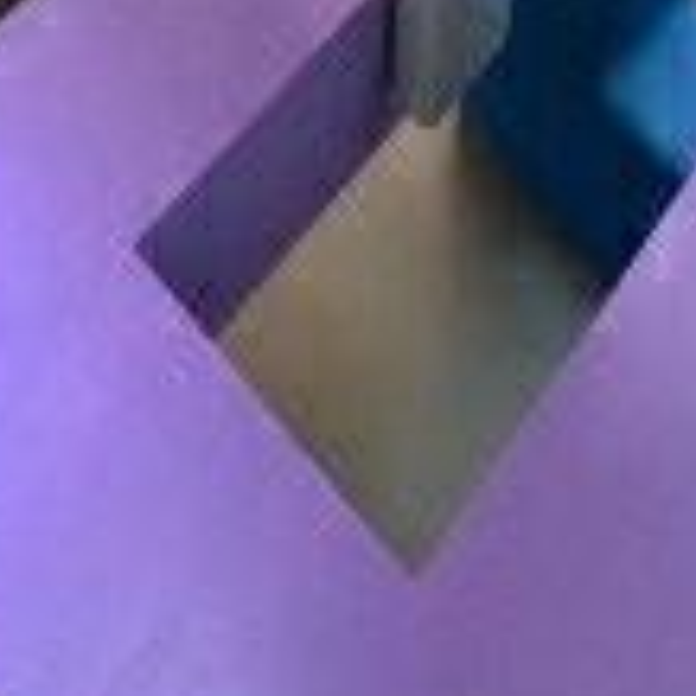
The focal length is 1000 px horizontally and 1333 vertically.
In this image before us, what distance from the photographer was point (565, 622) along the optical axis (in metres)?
0.10

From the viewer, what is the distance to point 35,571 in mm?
100

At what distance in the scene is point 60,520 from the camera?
10.3cm

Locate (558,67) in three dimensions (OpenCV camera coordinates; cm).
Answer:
(4.1, -4.1, 19.1)

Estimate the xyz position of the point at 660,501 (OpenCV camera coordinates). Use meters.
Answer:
(0.032, 0.011, 0.107)

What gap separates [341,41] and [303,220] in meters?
0.03

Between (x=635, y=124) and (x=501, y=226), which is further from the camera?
(x=501, y=226)

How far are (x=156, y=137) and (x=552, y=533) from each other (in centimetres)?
5.8

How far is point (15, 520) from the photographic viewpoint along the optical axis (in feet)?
0.34

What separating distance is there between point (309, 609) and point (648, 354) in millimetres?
43

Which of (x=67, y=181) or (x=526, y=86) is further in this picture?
(x=526, y=86)

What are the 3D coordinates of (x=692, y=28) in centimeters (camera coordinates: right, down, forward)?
(6.7, -4.7, 19.2)

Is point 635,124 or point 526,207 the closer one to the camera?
point 635,124

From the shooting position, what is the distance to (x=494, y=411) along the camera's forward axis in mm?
199

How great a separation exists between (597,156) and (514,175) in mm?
28

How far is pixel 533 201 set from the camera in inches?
8.59

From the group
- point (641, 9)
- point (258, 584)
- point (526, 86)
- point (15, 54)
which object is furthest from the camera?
point (526, 86)

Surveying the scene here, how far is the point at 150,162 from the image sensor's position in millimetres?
120

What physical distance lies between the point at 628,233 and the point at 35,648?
0.14 meters

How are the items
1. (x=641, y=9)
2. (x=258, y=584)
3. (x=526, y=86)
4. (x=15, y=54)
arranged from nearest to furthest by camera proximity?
(x=258, y=584) → (x=15, y=54) → (x=641, y=9) → (x=526, y=86)

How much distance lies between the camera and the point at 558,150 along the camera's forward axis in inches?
8.01

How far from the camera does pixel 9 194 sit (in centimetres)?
11.6

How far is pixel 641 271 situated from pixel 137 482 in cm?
6.0
